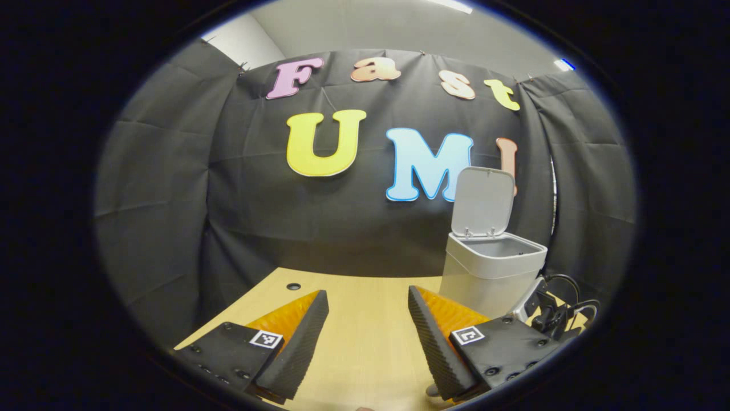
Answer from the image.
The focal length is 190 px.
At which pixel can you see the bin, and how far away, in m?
(x=493, y=274), 0.29 metres

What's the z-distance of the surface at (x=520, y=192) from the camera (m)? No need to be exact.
0.77

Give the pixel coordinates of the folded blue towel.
no folded blue towel visible

